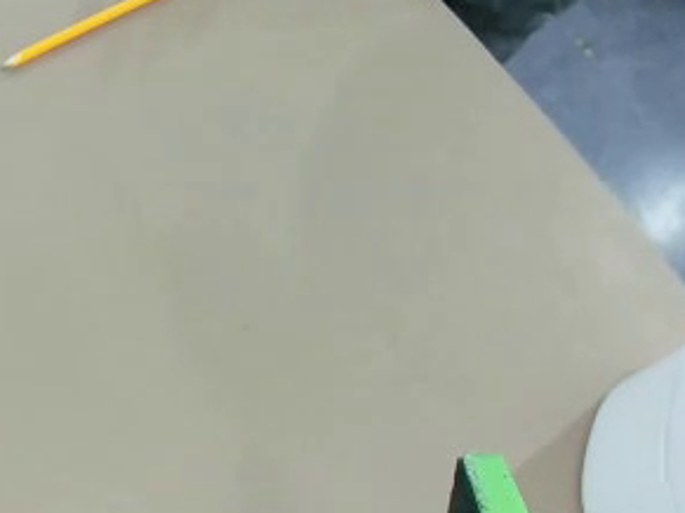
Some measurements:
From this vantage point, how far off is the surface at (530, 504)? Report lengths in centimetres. 48.4
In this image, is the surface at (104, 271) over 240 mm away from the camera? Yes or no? yes
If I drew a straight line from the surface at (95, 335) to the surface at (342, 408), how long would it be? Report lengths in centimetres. 14.5
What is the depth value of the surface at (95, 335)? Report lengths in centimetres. 45.9
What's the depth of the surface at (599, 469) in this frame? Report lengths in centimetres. 47.7
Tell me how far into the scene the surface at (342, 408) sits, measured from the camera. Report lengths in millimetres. 479
